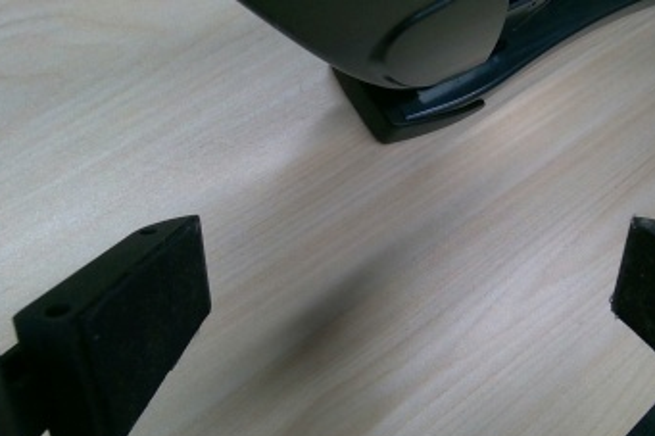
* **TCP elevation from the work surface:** 4.9 centimeters
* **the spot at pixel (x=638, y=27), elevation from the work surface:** 0.0 centimeters
